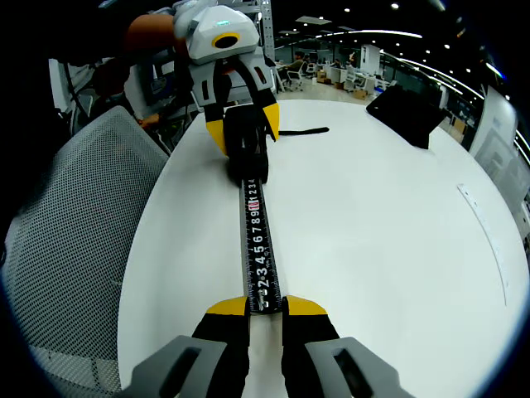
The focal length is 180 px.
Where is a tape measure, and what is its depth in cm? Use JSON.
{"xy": [263, 293], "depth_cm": 11.5}
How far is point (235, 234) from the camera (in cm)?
17.1
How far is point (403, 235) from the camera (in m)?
0.15
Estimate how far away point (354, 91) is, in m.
2.83
